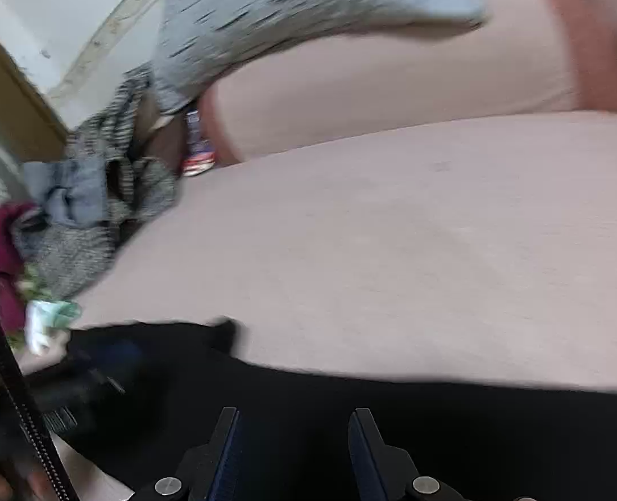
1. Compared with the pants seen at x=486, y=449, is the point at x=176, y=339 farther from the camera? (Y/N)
Y
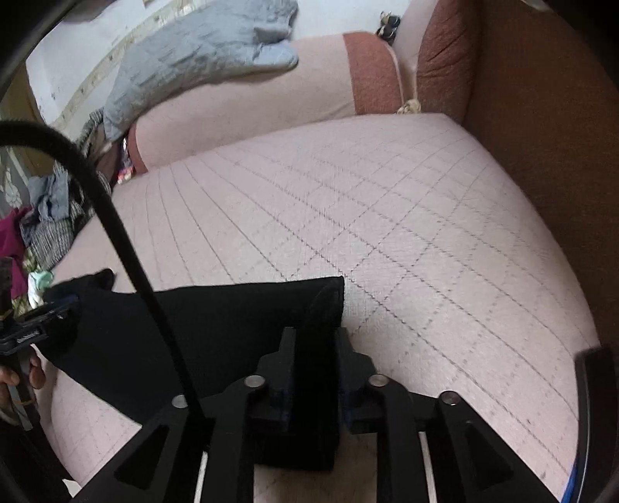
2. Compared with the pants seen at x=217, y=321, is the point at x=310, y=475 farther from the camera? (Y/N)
N
